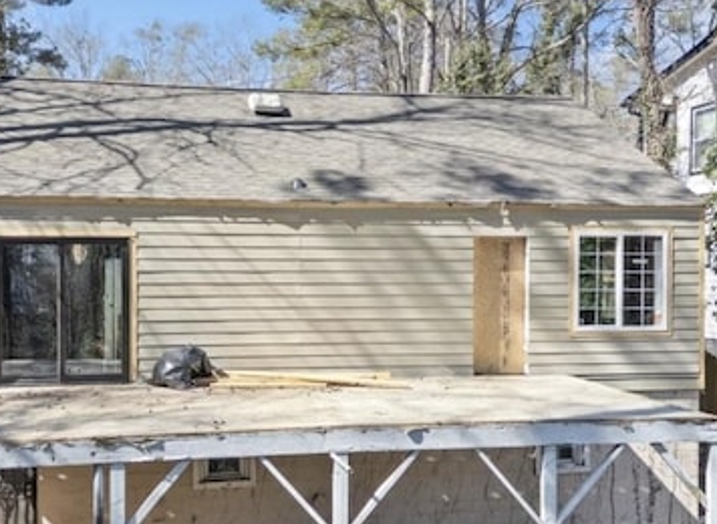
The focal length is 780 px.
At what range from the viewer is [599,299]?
34.2 ft

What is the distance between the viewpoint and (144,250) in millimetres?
8971

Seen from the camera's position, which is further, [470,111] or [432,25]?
[432,25]

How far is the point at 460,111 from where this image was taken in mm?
12851

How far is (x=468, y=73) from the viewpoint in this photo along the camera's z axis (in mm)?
22208

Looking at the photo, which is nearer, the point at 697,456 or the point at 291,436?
the point at 291,436

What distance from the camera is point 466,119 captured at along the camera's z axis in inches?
493

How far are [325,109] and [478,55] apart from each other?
36.4 feet

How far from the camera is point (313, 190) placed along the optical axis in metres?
9.64

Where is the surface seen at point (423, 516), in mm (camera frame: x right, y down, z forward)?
(796, 3152, 9643)

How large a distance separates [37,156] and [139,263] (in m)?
1.96

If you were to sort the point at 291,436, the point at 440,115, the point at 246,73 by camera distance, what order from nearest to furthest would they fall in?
1. the point at 291,436
2. the point at 440,115
3. the point at 246,73

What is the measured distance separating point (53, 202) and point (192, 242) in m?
1.65

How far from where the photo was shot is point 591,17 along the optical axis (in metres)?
23.8

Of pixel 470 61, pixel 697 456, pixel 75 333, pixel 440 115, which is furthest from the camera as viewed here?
pixel 470 61

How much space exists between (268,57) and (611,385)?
18.5m

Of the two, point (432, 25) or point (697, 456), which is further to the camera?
point (432, 25)

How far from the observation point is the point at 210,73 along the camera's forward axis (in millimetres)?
35203

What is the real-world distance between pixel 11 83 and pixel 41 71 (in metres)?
16.4

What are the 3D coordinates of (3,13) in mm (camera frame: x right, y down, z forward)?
(-11513, -8061, 24383)

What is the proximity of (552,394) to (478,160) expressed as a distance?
12.2 ft

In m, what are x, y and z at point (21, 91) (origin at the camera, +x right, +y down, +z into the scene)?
(-5.03, -2.54, 11.23)

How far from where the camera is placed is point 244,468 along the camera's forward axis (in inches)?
362
